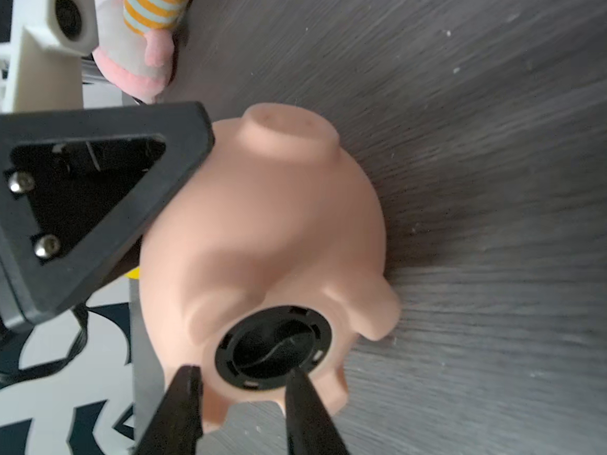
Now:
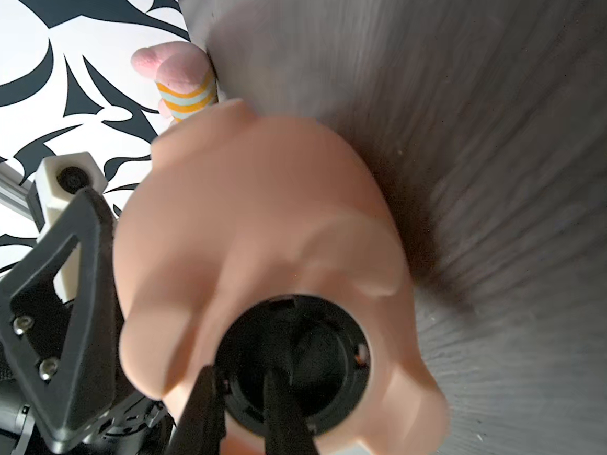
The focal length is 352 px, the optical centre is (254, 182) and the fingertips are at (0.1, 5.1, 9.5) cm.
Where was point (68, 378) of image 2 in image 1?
[75, 269]
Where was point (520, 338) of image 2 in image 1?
[420, 369]
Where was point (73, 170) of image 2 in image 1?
[68, 2]
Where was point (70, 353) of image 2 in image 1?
[92, 247]
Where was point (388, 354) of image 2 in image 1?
[332, 364]
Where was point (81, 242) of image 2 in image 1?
[166, 150]
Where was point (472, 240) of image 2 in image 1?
[433, 308]
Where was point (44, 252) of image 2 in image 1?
[95, 126]
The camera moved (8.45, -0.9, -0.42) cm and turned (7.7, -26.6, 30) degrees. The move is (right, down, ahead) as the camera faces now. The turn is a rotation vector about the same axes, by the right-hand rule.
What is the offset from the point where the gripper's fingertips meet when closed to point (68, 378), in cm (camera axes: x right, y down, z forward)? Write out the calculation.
Same point in image 1: (75, 269)
Lens distortion: small
Without the rotation = (75, 269) rotated by (-7.7, 26.6, -30) degrees = (316, 346)
Shift in x = 316 - 68 = 248 px
Pixels from centre = 316 - 254 = 62 px
Depth = (focal length * move right - pixels from centre * move ahead) / shift = (352 * 8.45 - 62 * (-0.42)) / 248 = (2974.4 - (-26.04)) / 248 = 3000.44 / 248 = 12.1 cm
Right of the camera ~ -6.4 cm
Down from the camera ~ 6.3 cm
Offset = (right, down, depth) - fingertips = (-6.4, 6.3, 12.1) - (0.1, 5.1, 9.5) = (-6.5, 1.2, 2.6) cm
If I closed now, would that point be between the fingertips? no
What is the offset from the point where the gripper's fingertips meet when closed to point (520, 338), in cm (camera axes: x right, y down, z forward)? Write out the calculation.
Same point in image 1: (420, 369)
Lens distortion: small
Without the rotation = (420, 369) rotated by (-7.7, 26.6, -30) degrees = (902, 318)
Shift in x = 902 - 520 = 382 px
Pixels from centre = 902 - 254 = 648 px
Depth = (focal length * move right - pixels from centre * move ahead) / shift = (352 * 8.45 - 648 * (-0.42)) / 382 = (2974.4 - (-272.16)) / 382 = 3246.56 / 382 = 8.5 cm
Right of the camera ~ 6.4 cm
Down from the camera ~ 3.5 cm
Offset = (right, down, depth) - fingertips = (6.4, 3.5, 8.5) - (0.1, 5.1, 9.5) = (6.3, -1.6, -1.0) cm
If I closed now, would that point be between the fingertips? no
